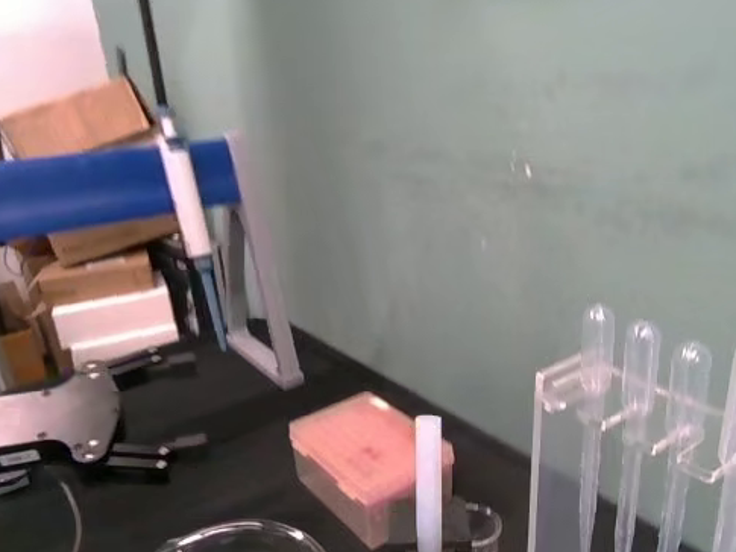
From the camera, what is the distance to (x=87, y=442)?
370mm

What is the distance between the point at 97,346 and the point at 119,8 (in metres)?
1.158

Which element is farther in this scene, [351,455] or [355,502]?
[351,455]

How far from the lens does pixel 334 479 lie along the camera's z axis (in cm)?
44.4

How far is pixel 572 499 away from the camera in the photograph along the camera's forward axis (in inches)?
11.77

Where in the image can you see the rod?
[428,514]

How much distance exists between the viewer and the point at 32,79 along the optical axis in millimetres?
2234

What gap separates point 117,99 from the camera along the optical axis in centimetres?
167.6

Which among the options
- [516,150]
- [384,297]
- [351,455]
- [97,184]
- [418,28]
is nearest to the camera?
[351,455]

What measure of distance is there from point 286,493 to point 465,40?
631 mm

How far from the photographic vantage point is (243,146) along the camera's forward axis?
2.110 feet

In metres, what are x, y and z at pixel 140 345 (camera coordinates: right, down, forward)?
(-0.645, 0.198, 1.709)

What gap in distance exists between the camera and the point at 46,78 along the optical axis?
2254 millimetres

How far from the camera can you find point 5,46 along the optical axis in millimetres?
2172

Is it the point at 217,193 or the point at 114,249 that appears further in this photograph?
the point at 114,249

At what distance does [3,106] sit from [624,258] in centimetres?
228.8

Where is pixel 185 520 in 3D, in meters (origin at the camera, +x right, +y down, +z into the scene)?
(-0.145, 0.196, 0.471)

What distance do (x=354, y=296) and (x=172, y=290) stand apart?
0.802m
